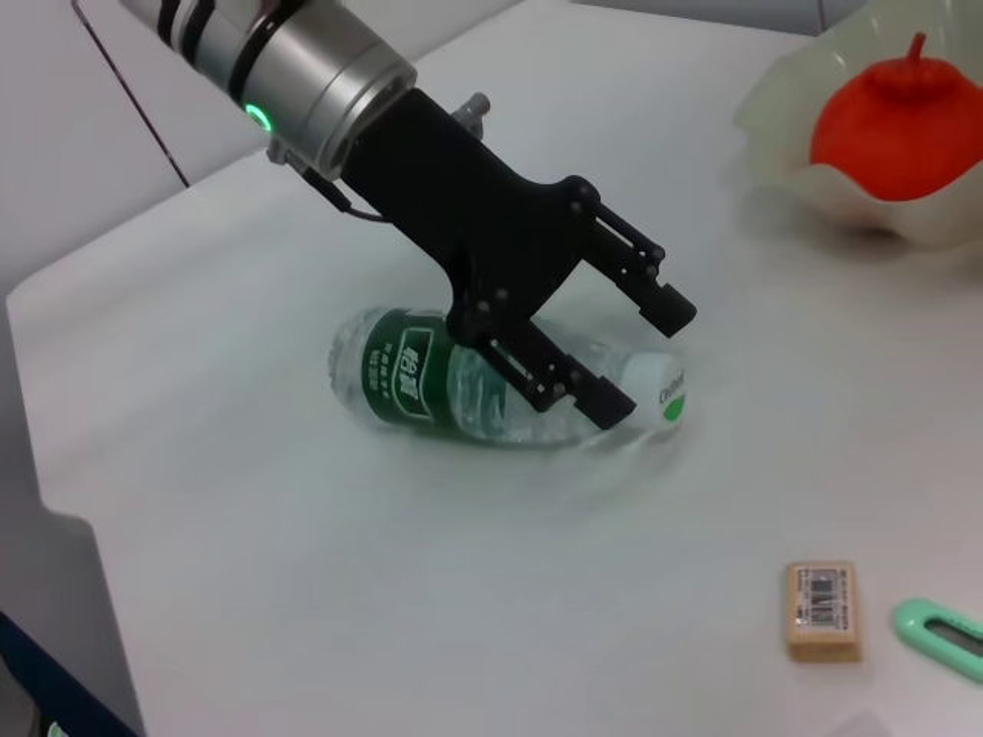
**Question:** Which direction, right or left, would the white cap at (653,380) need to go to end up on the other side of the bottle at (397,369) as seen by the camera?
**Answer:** left

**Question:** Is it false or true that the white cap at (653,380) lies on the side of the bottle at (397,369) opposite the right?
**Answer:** false

